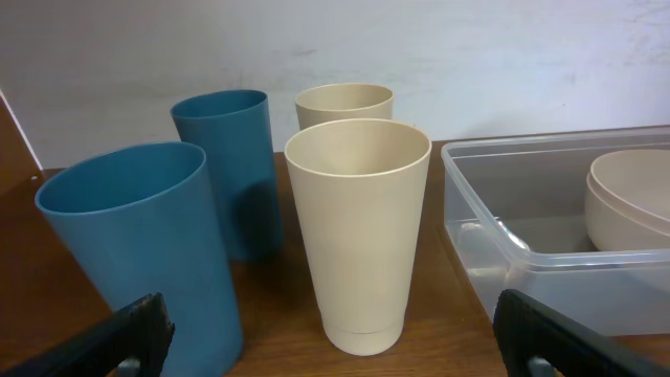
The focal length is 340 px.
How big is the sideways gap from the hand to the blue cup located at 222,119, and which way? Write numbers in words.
nine centimetres to the left
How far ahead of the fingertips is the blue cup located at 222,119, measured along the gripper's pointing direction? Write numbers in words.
twenty-one centimetres
